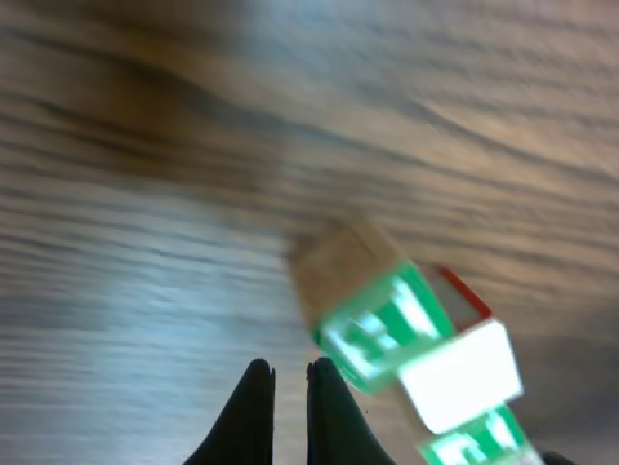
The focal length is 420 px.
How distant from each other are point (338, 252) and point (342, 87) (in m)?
0.044

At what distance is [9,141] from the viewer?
9.2cm

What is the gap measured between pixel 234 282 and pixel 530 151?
0.095 m

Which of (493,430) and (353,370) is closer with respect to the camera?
(353,370)

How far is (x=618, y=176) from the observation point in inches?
5.46

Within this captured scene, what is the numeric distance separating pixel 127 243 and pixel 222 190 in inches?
1.15

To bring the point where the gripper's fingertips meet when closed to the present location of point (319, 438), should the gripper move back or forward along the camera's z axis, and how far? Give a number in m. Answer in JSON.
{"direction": "back", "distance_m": 0.031}

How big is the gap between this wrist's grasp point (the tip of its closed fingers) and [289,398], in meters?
0.058

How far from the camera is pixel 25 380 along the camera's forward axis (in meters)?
0.119

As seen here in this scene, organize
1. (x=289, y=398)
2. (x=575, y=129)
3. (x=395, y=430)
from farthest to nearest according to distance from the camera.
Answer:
1. (x=395, y=430)
2. (x=289, y=398)
3. (x=575, y=129)

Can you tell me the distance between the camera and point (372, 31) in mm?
101

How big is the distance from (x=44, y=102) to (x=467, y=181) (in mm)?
113

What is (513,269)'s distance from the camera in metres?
0.145

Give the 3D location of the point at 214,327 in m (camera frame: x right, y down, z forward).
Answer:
(-0.029, 0.029, 0.127)

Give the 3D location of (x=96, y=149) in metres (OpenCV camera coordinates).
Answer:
(-0.051, -0.020, 0.097)

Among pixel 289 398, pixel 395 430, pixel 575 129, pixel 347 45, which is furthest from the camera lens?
pixel 395 430

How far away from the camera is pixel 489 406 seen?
0.124m

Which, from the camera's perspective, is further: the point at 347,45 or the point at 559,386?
the point at 559,386

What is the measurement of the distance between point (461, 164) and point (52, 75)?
0.350 ft

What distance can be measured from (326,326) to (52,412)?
9.6cm

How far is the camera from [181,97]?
0.318ft

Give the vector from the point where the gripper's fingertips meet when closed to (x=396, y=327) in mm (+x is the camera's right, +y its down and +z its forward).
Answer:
(28, -11, 8)

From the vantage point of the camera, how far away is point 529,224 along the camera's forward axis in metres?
0.138

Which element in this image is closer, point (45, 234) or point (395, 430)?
point (45, 234)

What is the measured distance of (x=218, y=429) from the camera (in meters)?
0.063

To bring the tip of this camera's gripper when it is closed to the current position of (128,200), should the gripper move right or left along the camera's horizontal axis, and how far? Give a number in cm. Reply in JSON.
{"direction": "left", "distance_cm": 4.0}

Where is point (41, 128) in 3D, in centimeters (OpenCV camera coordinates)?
(-6.2, -2.4, 9.2)
